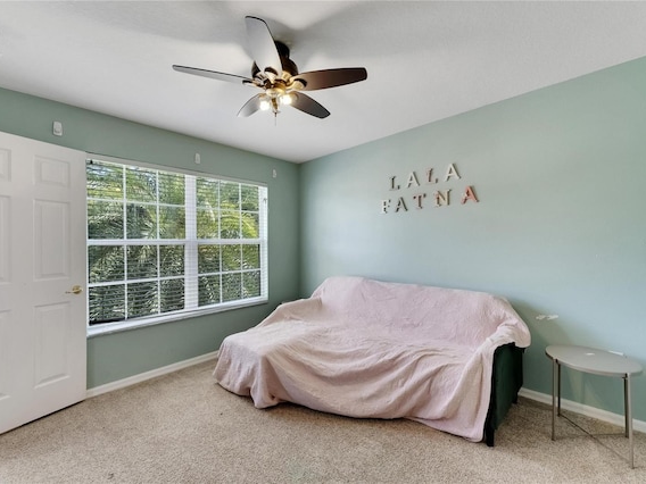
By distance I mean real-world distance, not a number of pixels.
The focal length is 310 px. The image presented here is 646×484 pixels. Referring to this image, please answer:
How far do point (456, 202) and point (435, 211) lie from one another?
226 millimetres

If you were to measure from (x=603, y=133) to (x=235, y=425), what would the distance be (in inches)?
134

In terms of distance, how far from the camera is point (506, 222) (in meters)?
2.68

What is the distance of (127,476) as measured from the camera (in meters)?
1.72

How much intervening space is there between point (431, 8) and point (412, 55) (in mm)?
370

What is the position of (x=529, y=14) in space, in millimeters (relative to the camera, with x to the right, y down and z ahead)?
(1107, -1224, 1643)

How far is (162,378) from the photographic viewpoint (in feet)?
9.79

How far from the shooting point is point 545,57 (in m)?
2.04

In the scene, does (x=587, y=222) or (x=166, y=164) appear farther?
(x=166, y=164)

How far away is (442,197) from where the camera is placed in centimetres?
305

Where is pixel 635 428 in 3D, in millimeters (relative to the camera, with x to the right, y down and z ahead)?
(2152, 1290, 2114)

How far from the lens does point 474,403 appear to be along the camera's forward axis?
1.97 m

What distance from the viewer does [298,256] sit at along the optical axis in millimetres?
4534

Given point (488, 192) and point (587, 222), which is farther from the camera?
point (488, 192)

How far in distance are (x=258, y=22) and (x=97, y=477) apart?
2.56 meters

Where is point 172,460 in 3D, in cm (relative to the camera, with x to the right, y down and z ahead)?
(-91, 132, 184)

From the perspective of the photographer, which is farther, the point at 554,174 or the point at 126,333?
the point at 126,333

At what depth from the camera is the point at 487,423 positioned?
1.92 m

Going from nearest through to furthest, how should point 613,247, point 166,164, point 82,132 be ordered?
point 613,247 < point 82,132 < point 166,164

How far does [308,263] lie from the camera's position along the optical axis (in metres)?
4.41

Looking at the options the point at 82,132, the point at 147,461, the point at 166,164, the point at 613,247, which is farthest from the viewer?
the point at 166,164

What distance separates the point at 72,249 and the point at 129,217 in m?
0.59

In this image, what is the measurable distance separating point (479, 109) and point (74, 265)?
3.75 meters
